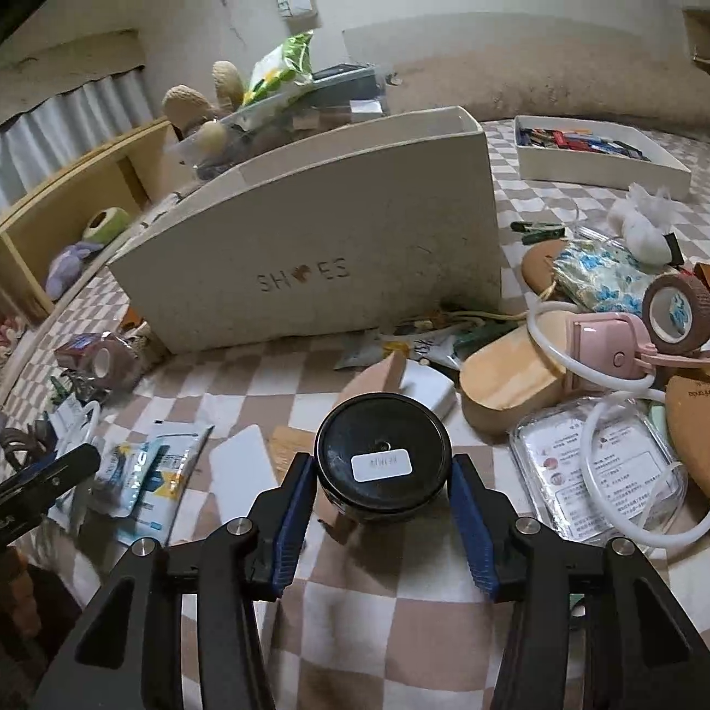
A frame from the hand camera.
**Let's figure out how wide the black jar is. [cm]**
Edge to edge, the black jar spans 4.7cm.

**Is the pink fan nearer to the camera than the black jar, or the other way round?**
Depth-wise, of the black jar and the pink fan, the nearer is the black jar.

**Between the pink fan at pixel (615, 348) and the black jar at pixel (384, 454), what's the distance (cm)?**
The estimated distance from the black jar to the pink fan is 12.1cm.

